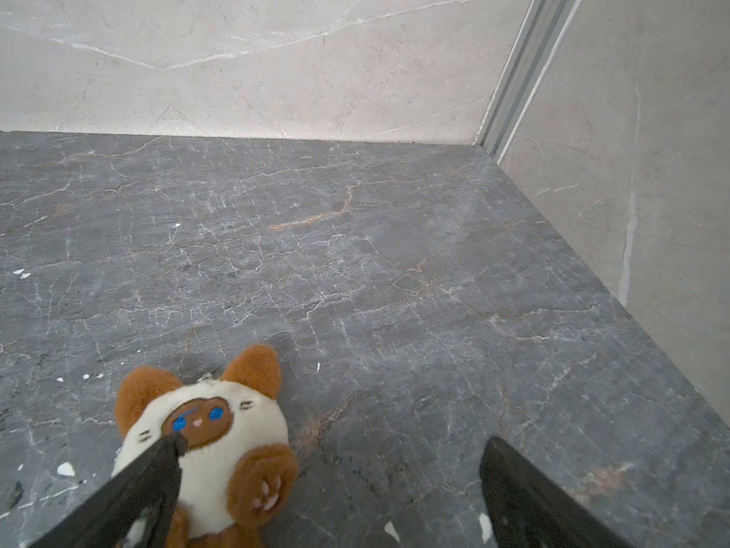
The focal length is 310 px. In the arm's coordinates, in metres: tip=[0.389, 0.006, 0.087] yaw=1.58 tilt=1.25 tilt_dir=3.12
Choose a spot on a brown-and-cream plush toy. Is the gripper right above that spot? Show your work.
Brown-and-cream plush toy: pixel (239, 466)
Going straight down, the gripper lands at: (328, 505)
Gap right in the picture ≈ -0.039 m
Gap up in the picture ≈ 0.004 m
Picture right, in the arm's axes = (cos(yaw), sin(yaw)) = (cos(1.58), sin(1.58)) = (-0.009, 1.000)
Picture up, in the arm's axes = (-sin(yaw), cos(yaw)) = (-1.000, -0.009)
Move = gap right · picture right + gap up · picture up = -0.039 · (-0.009, 1.000) + 0.004 · (-1.000, -0.009) = (-0.004, -0.039) m
New position = tip + move = (0.389, 0.006) + (-0.004, -0.039) = (0.385, -0.033) m
Distance to move = √((-0.004)² + (-0.039)²) = 0.039 m
Lined up (within 0.02 m)? 0.039 ≥ 0.02, so no
